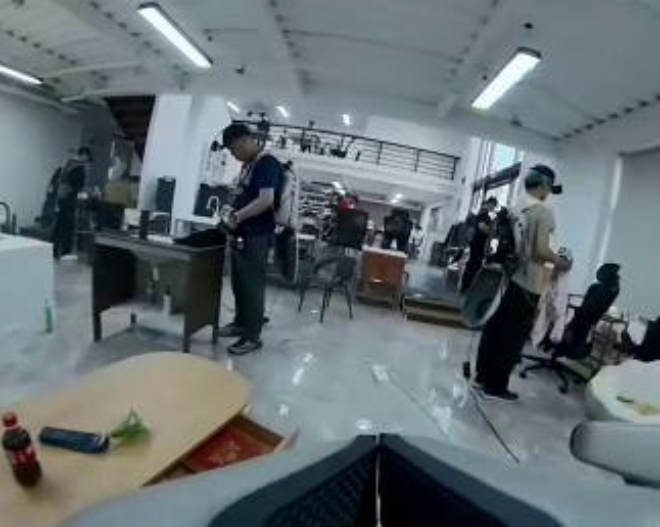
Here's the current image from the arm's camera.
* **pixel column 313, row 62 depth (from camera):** 347.3 cm
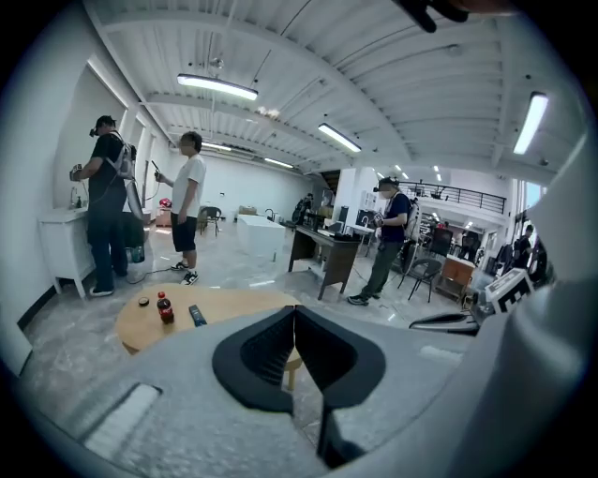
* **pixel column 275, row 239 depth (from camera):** 275.3 cm
